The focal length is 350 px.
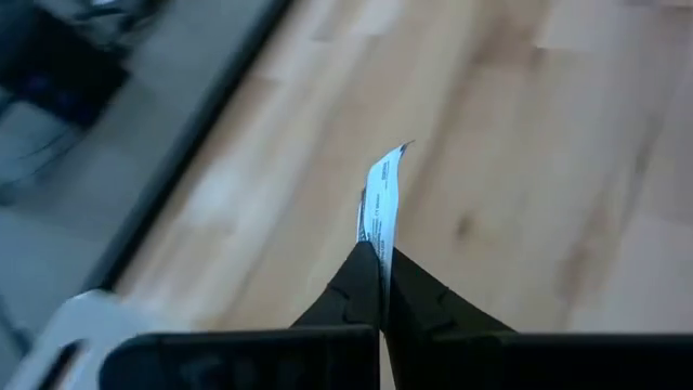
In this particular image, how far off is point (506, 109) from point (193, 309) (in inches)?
11.50

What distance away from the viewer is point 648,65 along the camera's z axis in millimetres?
229

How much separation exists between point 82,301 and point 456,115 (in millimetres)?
292

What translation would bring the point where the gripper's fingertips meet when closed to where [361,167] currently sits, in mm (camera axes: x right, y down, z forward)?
(-1, -44, 173)

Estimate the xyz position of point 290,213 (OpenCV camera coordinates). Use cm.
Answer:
(-4.9, 1.3, 29.1)

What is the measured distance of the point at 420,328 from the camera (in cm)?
6.5

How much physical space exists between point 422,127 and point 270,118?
155mm

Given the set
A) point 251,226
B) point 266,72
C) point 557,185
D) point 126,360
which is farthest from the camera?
point 266,72

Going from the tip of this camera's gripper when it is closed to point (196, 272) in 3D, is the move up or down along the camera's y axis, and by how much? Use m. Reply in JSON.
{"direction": "down", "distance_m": 0.046}

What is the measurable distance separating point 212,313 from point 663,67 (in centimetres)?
36.4

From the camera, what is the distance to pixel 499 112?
10.07 inches

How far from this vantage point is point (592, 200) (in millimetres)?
209

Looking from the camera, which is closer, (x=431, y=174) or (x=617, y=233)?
(x=617, y=233)

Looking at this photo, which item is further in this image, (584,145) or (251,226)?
(251,226)

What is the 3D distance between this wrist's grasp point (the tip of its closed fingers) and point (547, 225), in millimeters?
152

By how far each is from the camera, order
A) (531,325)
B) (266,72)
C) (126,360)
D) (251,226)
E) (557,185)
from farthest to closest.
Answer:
(266,72)
(251,226)
(557,185)
(531,325)
(126,360)

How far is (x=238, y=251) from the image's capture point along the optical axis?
0.296 meters

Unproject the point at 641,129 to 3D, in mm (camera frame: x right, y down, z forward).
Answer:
(181, -43, 215)

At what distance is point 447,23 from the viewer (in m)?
0.308

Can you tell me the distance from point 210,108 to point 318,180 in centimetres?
16.2

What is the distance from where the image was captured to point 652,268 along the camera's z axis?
0.610 ft

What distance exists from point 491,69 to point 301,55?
192 mm

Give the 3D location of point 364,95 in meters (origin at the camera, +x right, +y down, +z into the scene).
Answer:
(0.013, -0.091, 0.311)

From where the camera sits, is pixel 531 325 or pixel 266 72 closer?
pixel 531 325

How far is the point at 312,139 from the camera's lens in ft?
1.030

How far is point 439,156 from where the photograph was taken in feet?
0.855

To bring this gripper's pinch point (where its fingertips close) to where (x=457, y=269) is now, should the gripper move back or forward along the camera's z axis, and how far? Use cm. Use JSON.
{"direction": "forward", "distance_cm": 11.4}
